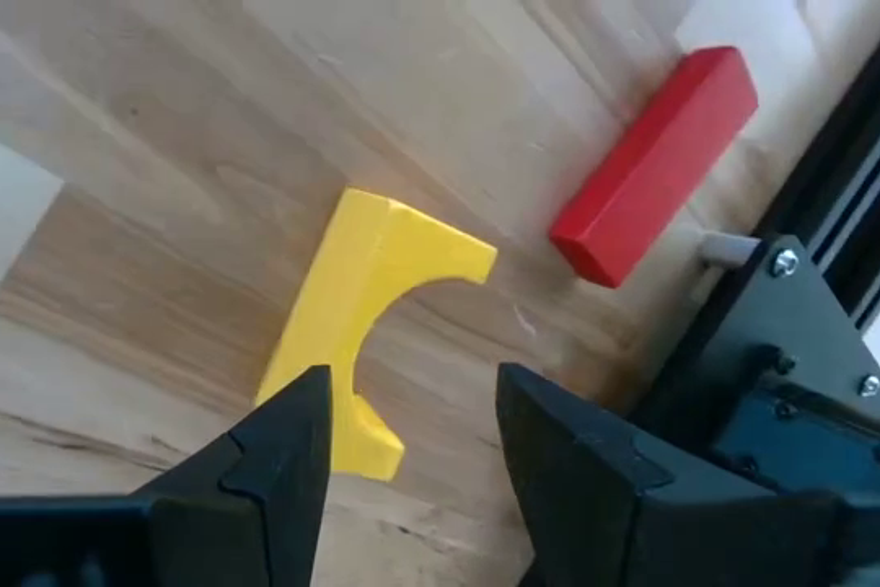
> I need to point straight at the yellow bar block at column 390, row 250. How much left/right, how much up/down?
left by 0.3in; up by 1.0in
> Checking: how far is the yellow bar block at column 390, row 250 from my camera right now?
around 4.5in
